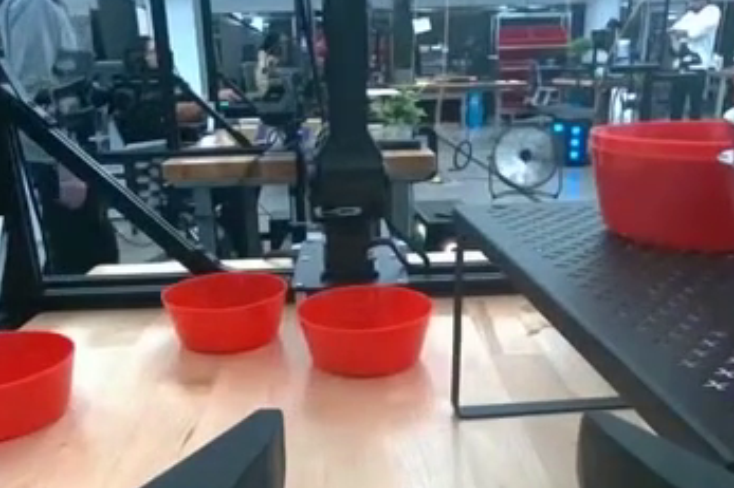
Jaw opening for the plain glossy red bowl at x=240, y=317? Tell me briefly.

The plain glossy red bowl at x=240, y=317: about 10.6 cm.

